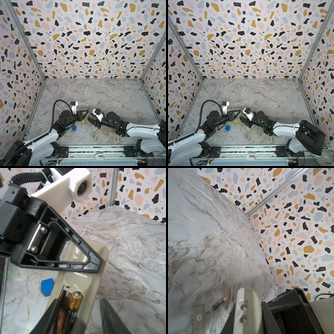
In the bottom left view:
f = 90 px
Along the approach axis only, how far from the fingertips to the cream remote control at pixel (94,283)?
0.5 inches
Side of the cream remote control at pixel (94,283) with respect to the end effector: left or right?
right
